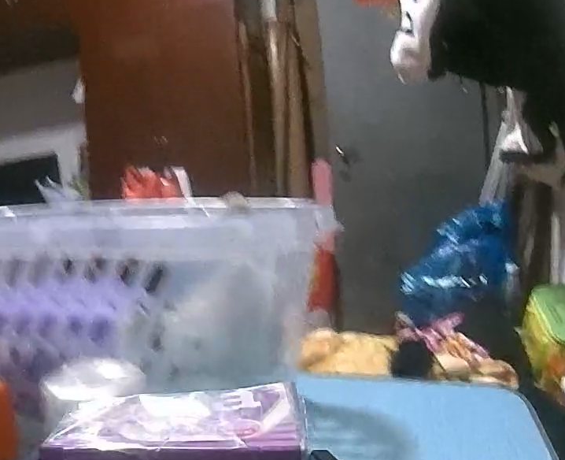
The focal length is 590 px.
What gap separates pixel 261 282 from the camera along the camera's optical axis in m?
0.268

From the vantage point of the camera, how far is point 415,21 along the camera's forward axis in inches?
48.37

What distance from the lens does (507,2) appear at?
4.123ft

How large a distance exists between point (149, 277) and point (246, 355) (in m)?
0.060

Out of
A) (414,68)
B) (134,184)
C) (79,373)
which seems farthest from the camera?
(134,184)

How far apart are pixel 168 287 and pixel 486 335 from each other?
1.083 m

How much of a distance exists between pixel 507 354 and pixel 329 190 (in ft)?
5.654

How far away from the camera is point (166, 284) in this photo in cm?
25.5

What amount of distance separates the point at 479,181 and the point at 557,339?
5.800ft

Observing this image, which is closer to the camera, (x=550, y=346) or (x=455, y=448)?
(x=455, y=448)

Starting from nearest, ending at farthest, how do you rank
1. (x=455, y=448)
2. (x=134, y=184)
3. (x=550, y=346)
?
(x=455, y=448)
(x=550, y=346)
(x=134, y=184)

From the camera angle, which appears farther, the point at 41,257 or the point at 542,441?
the point at 542,441

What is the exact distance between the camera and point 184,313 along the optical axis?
0.258 meters

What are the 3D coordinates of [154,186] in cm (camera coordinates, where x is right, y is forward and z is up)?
(-56.2, 258.1, 20.0)

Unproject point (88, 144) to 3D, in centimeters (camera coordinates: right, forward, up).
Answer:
(-90.1, 267.3, 42.2)

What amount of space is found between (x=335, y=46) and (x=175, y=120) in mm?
839

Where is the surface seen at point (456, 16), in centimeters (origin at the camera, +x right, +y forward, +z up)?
(40.4, 123.9, 48.7)

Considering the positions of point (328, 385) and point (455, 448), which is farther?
point (328, 385)

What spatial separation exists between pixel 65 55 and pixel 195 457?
3.261 metres

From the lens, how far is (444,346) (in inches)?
48.34

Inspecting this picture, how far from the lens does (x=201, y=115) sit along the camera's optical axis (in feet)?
8.411

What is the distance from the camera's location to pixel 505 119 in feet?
5.036

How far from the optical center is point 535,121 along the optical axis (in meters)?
1.306
